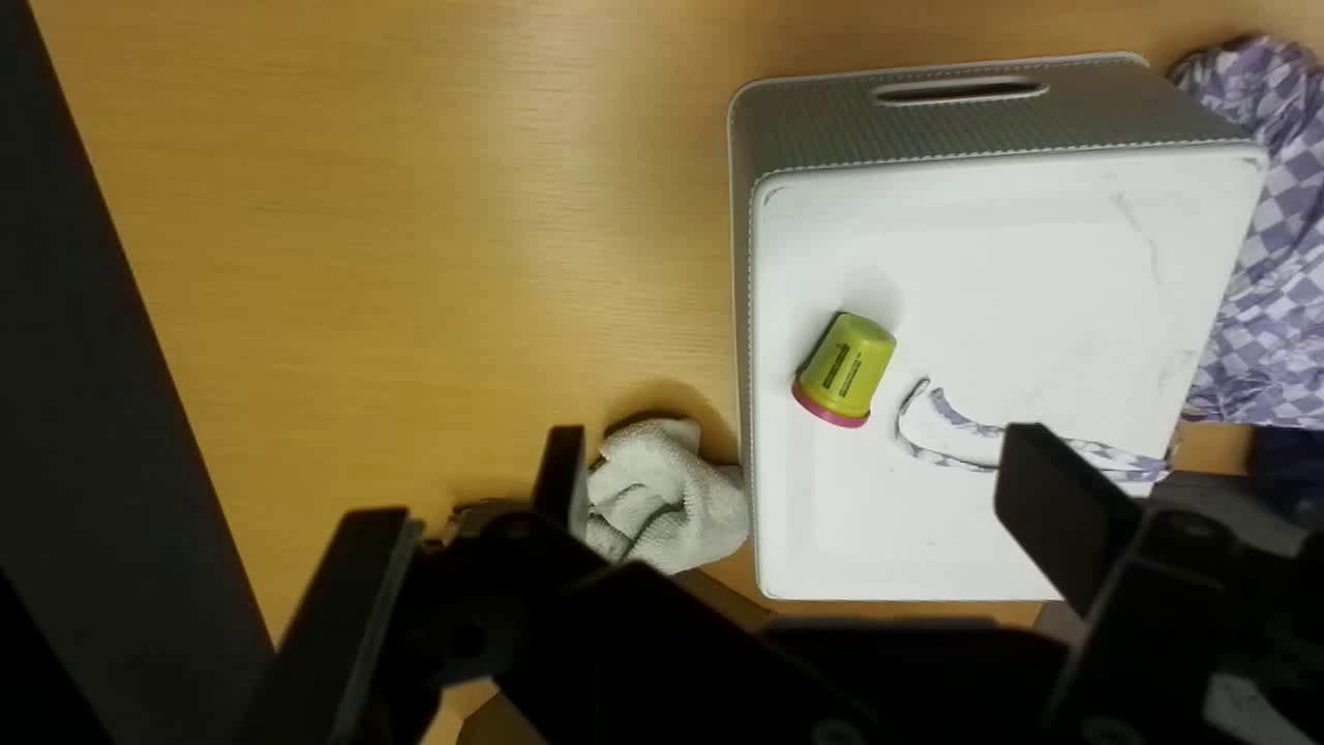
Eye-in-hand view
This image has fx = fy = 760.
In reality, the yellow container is 4.4 cm wide.
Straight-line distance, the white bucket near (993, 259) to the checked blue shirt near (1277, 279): 20.0 cm.
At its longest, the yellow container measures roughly 6.6 cm.
